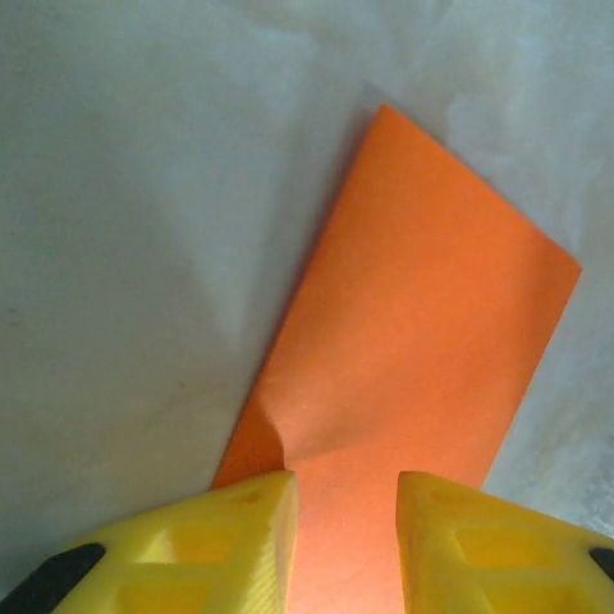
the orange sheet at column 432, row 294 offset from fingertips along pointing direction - 0.9 in.
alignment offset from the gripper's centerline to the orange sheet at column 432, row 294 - 0.7 in to the right, then 1.2 in up.
